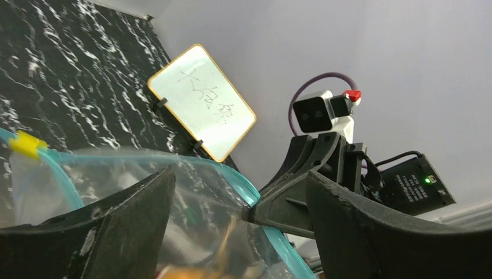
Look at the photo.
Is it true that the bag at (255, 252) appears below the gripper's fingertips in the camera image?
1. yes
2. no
1. yes
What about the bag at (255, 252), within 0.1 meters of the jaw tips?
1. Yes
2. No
1. Yes
